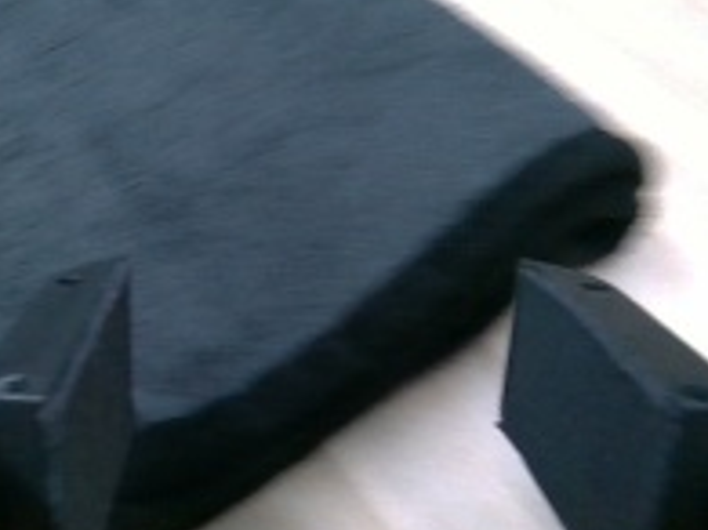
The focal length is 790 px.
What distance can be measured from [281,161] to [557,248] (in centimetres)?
5.6

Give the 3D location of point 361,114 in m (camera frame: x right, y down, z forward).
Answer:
(0.001, -0.032, 0.168)

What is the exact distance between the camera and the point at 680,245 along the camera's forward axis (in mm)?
170

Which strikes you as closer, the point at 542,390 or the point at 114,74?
the point at 542,390

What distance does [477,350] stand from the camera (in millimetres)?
153

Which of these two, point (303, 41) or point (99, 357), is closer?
point (99, 357)

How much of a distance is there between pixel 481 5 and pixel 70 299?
0.535 feet

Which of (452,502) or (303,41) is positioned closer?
(452,502)

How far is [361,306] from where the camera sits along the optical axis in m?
0.136

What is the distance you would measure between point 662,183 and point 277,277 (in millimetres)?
90

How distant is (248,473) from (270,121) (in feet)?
0.247

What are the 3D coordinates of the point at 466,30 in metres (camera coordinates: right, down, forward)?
(0.025, -0.053, 0.183)

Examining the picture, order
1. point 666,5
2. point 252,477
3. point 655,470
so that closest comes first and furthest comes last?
point 655,470 < point 252,477 < point 666,5

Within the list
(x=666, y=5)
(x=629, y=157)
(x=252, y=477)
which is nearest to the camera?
(x=252, y=477)

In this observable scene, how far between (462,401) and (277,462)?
3.6 centimetres

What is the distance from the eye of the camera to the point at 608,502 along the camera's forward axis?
0.267 ft

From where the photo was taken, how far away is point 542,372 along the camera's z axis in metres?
0.093

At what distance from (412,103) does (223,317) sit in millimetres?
64

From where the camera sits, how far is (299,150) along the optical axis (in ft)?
0.533

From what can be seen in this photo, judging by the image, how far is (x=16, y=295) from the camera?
0.434 ft

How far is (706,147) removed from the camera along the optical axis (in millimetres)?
187

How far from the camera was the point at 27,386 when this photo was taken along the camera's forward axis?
0.066m

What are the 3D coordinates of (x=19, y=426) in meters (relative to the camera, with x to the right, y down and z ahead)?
(-0.028, 0.014, 0.064)
